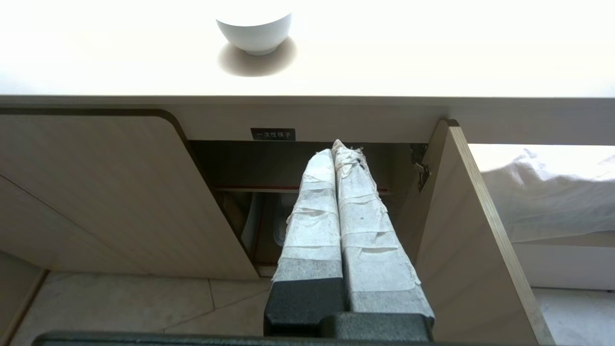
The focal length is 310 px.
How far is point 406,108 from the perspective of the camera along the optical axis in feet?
1.379

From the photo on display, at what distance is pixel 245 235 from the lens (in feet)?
3.340

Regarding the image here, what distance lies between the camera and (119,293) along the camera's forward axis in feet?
3.872

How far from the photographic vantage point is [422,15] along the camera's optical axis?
50.1cm

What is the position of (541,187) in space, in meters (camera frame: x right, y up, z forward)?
(0.542, -0.028, 0.721)

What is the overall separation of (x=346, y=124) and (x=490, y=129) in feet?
0.678

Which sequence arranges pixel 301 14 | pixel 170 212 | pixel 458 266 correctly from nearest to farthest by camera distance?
pixel 458 266, pixel 301 14, pixel 170 212

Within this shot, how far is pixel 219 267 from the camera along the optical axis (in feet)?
3.421

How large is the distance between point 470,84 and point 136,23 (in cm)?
52.0

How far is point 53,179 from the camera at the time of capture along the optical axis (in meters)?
0.589

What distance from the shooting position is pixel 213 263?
1003 millimetres

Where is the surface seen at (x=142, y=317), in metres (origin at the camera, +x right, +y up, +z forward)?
(-0.613, -0.522, 1.132)

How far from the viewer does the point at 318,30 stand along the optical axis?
483 millimetres

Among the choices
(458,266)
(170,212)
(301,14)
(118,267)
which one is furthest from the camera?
(118,267)

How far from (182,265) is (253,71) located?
32.78 inches

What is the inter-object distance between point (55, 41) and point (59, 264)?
96.5 cm

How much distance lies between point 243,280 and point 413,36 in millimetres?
1028

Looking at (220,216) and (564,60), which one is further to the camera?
(220,216)

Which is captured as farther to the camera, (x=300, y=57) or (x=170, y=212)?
(x=170, y=212)

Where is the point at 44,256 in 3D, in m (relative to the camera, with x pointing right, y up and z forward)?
(-0.893, -0.273, 1.035)

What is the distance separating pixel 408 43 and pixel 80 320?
1405 millimetres

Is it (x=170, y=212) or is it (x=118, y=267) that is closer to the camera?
(x=170, y=212)

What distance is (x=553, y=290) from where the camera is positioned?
1125mm
